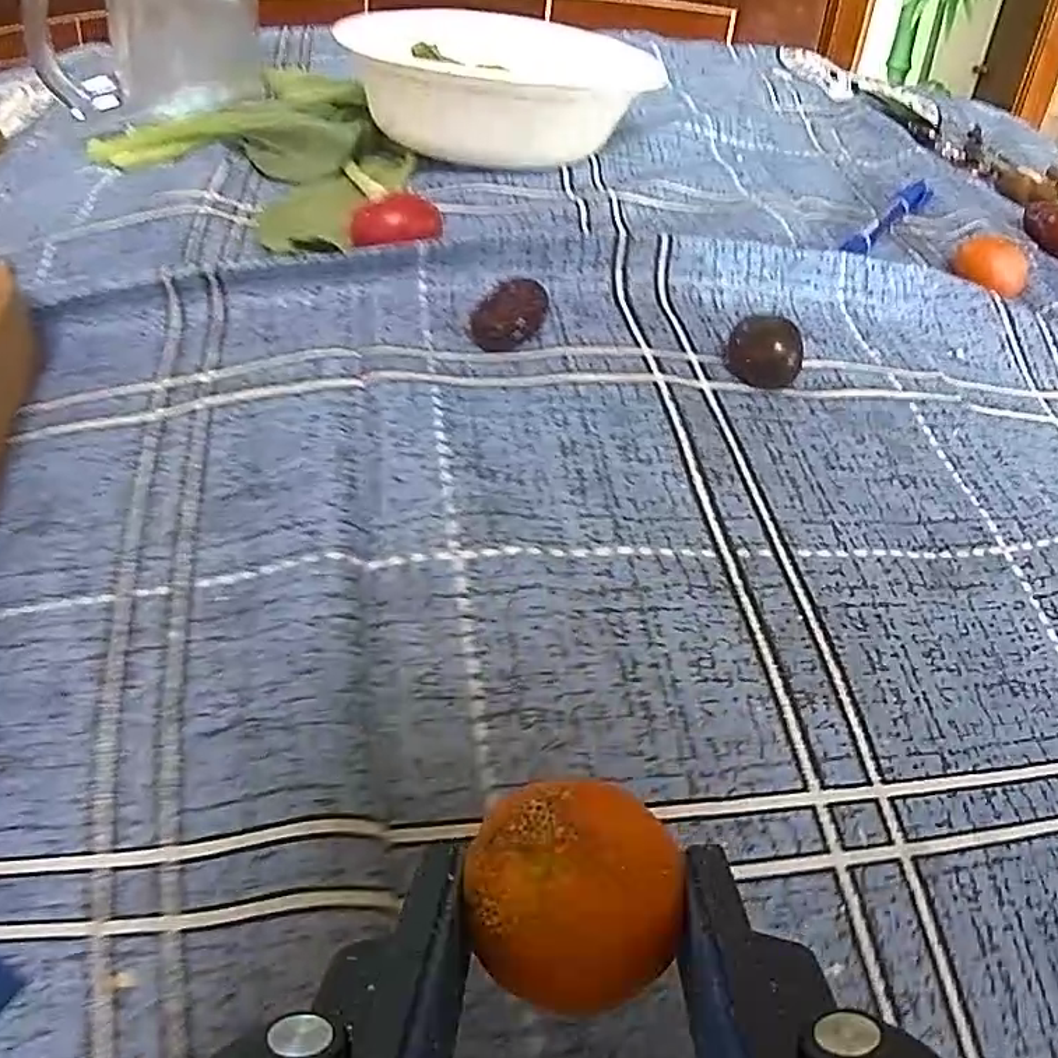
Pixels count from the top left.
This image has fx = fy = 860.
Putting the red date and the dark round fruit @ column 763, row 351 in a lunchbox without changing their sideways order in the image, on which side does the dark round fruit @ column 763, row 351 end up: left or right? Right.
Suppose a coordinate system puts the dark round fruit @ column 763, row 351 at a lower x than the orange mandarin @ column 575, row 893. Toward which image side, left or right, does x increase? Left.
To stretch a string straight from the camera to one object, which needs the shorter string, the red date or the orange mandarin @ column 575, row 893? The orange mandarin.
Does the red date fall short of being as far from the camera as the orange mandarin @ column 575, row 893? No.
